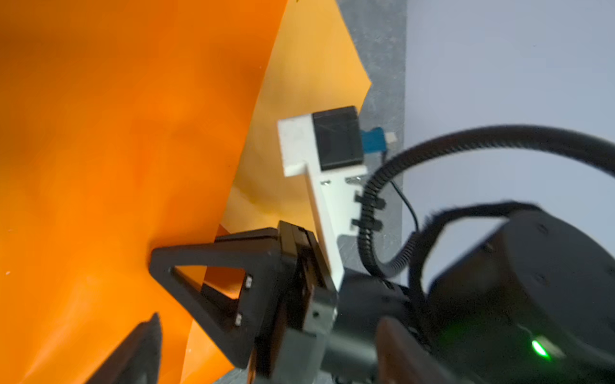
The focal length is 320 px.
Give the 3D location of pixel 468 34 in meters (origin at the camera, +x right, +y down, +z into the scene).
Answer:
(0.289, -0.274, 0.619)

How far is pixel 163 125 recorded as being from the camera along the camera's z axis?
7.53 inches

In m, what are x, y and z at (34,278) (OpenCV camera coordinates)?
(-0.144, 0.043, 0.156)

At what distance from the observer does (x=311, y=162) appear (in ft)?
0.579

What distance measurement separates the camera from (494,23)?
1.964ft

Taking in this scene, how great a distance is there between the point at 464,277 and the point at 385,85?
1.473 feet

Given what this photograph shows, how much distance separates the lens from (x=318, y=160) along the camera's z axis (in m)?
0.177

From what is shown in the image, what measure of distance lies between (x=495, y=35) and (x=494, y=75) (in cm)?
6.6

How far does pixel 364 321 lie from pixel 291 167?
85 mm

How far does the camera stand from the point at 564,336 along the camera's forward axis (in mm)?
131

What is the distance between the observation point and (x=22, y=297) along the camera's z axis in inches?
6.03

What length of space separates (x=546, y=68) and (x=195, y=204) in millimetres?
622

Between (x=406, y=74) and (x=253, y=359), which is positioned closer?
(x=253, y=359)

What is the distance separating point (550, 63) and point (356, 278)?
573 mm

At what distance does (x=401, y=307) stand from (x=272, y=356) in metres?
0.075

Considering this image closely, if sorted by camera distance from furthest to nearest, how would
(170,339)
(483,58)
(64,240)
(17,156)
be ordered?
(483,58), (170,339), (64,240), (17,156)

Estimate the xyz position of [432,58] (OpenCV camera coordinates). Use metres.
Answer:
(0.237, -0.246, 0.650)

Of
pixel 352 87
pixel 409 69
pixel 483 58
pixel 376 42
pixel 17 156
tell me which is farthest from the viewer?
pixel 409 69

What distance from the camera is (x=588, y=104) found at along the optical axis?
21.95 inches

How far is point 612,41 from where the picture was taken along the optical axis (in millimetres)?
533

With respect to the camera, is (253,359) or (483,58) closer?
(253,359)

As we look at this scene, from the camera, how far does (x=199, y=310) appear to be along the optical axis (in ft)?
0.613
